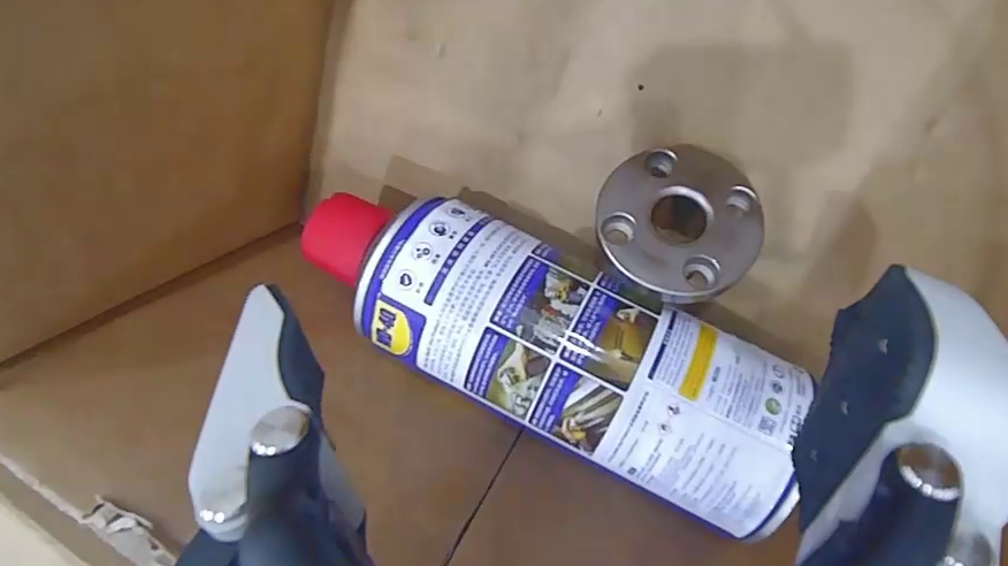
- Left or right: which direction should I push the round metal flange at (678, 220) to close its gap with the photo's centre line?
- Left.
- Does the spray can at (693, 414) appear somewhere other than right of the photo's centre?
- No.
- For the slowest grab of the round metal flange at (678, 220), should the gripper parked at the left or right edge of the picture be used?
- Left.
